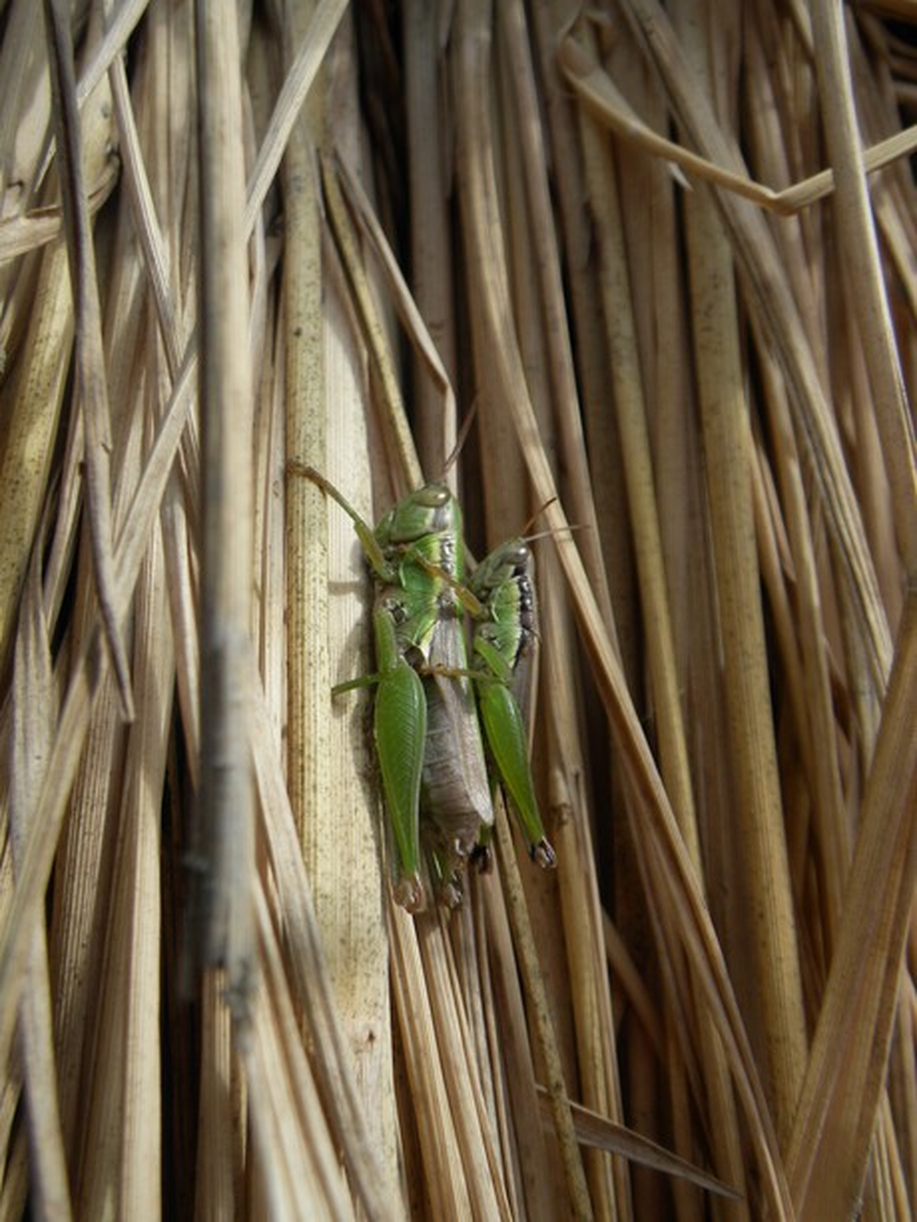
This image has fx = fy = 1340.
Based on the photo, the length of the pair of mating grasshoppers seen at (x=447, y=690) is estimated at 0.03 metres.
